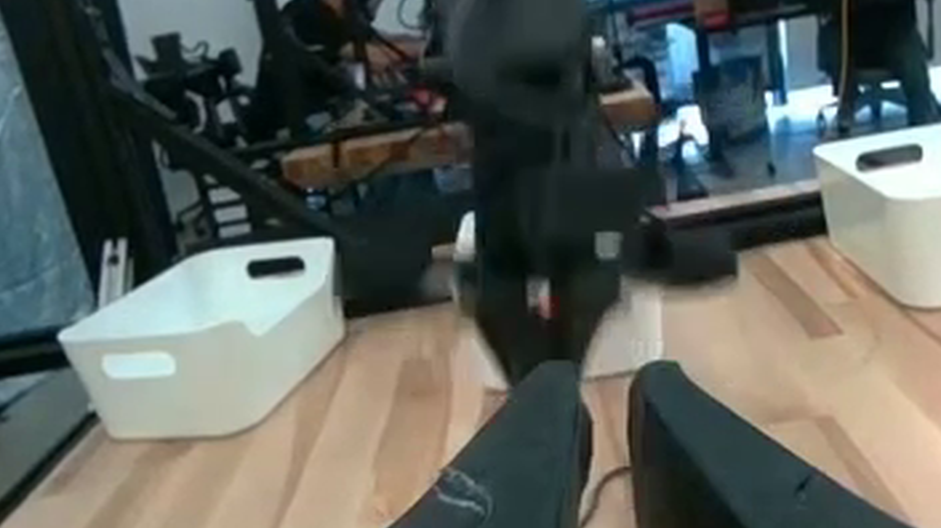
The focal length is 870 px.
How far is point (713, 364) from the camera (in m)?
0.565
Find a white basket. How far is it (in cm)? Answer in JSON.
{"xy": [203, 345], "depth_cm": 56.7}
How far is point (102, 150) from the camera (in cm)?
73.5
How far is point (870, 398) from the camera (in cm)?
48.6
